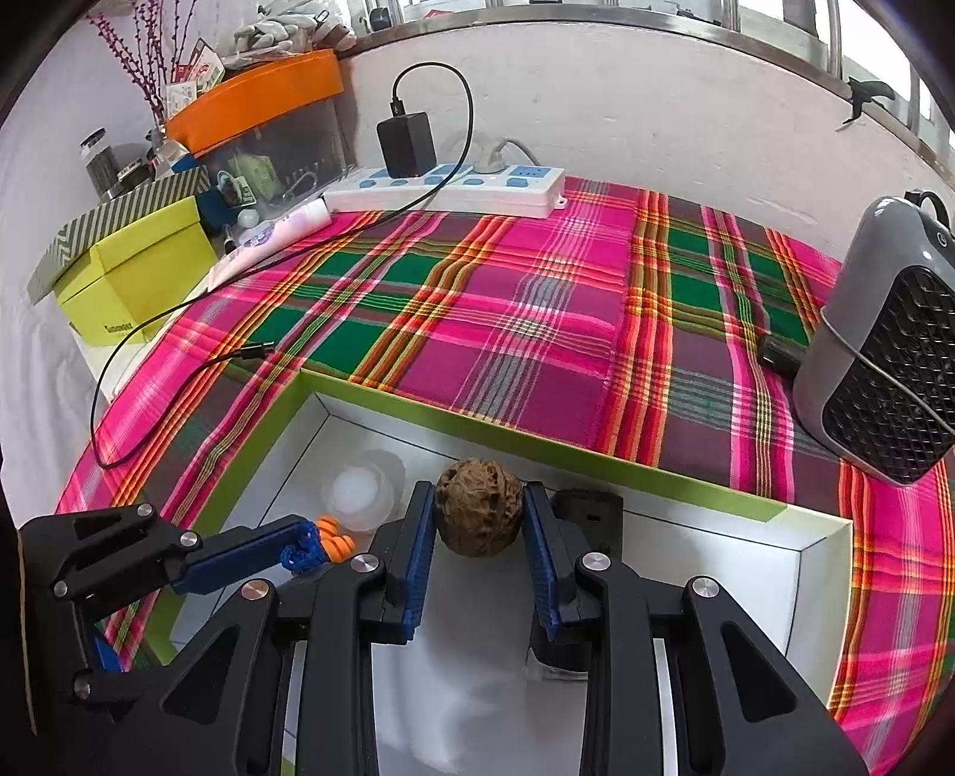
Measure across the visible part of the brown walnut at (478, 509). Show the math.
Physical size ≈ 3.1 cm
Edge pixels: (477, 558), (480, 458)
Apparent size = √((480 − 477)² + (558 − 458)²) = 100 px
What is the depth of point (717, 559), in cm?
11.0
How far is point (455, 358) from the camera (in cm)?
19.0
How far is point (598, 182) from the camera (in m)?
0.33
